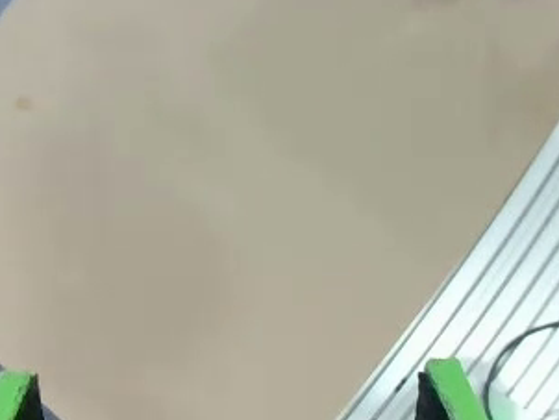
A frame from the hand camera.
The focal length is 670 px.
**Tell me how far into the scene the spot at (143, 150) sits, measured from the camera. Answer in meters.**
0.723 metres

**How far would I have to move to get from the spot at (522, 63) to the spot at (126, 341) in a straight line? Answer in meters.**
0.526 metres

**From the spot at (186, 160), how far is the spot at (234, 300)? Answer in meters.**
0.159 metres

**If I'm looking through this camera, how far away is the spot at (522, 63)? Answer in meters.**
0.685 metres

**The spot at (143, 150) from the spot at (537, 97), distance? Answer in meters.**
0.433 metres

**How far is the spot at (186, 160) from me, looking through this camera? Answer in meters.**
0.718 metres

